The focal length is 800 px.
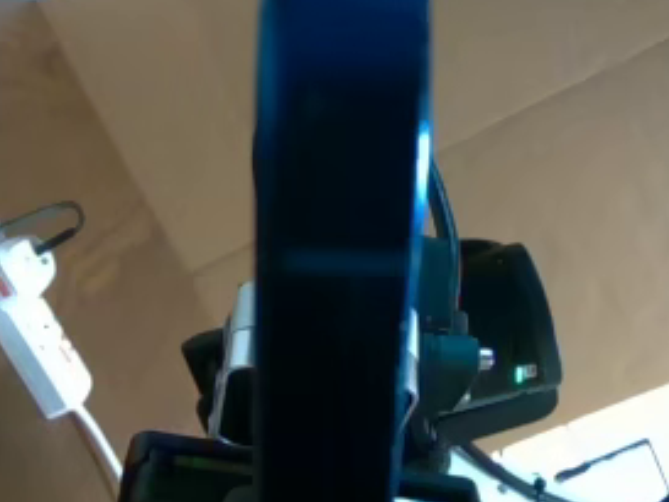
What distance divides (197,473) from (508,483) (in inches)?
8.17

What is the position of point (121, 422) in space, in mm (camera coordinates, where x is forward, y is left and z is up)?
(777, 210, -168)

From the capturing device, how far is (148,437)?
0.729 ft

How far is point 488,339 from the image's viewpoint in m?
0.28

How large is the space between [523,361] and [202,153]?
2.704ft

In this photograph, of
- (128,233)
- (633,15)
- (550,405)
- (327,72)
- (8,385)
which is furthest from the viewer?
(128,233)

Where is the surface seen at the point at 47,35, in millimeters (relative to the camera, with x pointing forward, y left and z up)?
(1019, 372, 279)

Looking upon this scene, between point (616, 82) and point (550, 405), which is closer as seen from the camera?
point (550, 405)

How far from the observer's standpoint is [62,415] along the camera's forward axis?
2.285 feet

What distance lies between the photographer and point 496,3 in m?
0.94

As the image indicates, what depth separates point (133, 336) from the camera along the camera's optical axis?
88.4 cm

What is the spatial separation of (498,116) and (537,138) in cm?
5.5

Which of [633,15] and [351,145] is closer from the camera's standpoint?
[351,145]

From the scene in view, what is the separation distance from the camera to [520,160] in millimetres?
985

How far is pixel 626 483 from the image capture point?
3276 mm

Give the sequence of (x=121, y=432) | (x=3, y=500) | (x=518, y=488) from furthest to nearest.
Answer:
(x=121, y=432)
(x=3, y=500)
(x=518, y=488)

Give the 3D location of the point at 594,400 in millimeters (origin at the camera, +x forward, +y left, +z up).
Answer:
(1053, -340, -196)

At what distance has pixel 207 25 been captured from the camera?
1.00m

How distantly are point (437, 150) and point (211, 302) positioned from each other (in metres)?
0.38

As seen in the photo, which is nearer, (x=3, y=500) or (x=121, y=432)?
(x=3, y=500)

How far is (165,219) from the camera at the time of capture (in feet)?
3.58

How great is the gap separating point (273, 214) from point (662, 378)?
108.5 centimetres

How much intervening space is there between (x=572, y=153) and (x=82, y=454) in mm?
654
